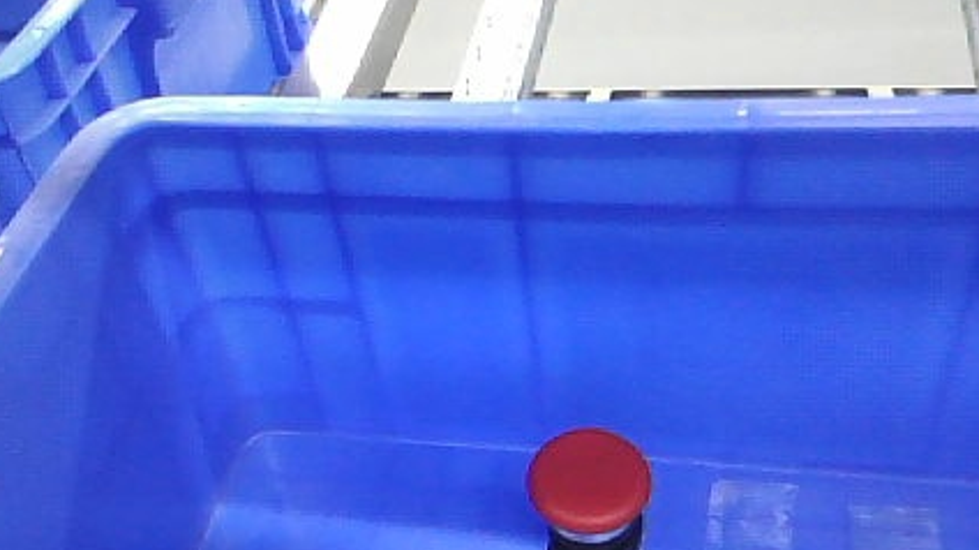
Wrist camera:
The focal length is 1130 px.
**Question:** How far from the red button at pixel (587, 474) is the blue crate at pixel (259, 368)?
**Answer:** 6.1 in

